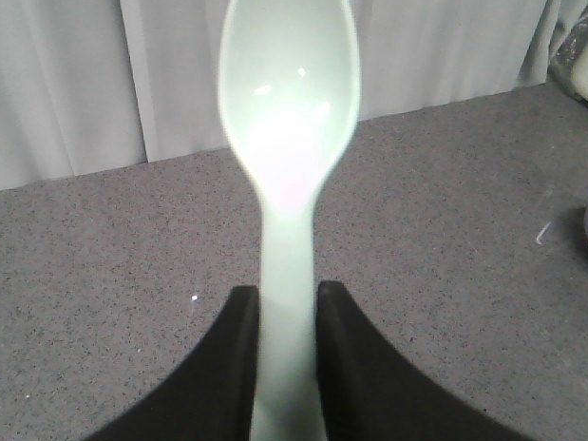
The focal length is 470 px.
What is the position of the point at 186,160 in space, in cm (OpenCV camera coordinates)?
(-16.7, -9.4, 72.1)

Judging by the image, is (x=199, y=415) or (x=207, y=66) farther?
(x=207, y=66)

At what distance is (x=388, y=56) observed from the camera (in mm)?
757

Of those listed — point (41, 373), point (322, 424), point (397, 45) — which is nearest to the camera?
point (322, 424)

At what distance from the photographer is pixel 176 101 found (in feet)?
2.145

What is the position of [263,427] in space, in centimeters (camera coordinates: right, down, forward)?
(-0.8, 5.4, 12.6)

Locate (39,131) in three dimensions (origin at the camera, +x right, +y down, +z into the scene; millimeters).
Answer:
(-343, -120, 624)

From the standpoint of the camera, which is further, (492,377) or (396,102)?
(396,102)

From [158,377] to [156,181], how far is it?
0.297 meters

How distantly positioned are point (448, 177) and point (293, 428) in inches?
26.76

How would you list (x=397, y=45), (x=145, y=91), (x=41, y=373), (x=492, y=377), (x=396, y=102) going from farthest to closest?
1. (x=396, y=102)
2. (x=397, y=45)
3. (x=145, y=91)
4. (x=492, y=377)
5. (x=41, y=373)

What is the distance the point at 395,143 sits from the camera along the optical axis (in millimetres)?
783

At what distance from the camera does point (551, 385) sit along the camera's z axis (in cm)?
52.6

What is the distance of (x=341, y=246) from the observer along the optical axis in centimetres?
63.2

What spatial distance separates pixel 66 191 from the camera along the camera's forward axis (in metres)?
0.661

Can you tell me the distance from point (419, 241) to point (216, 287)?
280mm

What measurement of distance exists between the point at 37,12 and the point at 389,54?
1.684 ft

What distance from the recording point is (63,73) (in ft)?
1.841

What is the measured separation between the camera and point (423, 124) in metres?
0.822

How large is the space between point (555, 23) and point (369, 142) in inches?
15.65

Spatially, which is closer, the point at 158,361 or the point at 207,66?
the point at 158,361

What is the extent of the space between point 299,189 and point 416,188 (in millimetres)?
615

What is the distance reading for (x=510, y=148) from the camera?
0.792m
